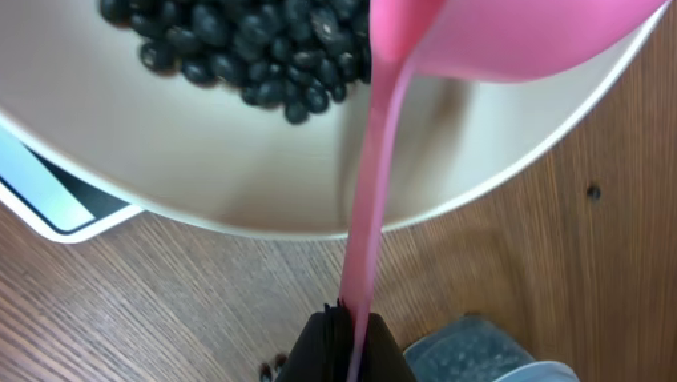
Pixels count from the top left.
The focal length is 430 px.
Tell me the distance from the camera to the surface at [181, 202].
About 3.6 inches.
how far away is the surface at [576, 241] from the camera in this shot
About 12.0 inches.
Let me check the distance from the surface at [181, 202] to the surface at [492, 123].
About 3.5 inches.
Is the surface at [142, 108] nearer the camera than the surface at [536, 188], or is it the reverse?
The surface at [142, 108].
By what amount is the surface at [518, 330] deeper than the surface at [81, 63]?
About 9.2 inches.
what is distance between the surface at [142, 108] and the surface at [518, 330]
About 12.6 inches.
Roughly how far is the surface at [576, 241] from the surface at [536, 188] in the actual scene?
About 2.8 inches.
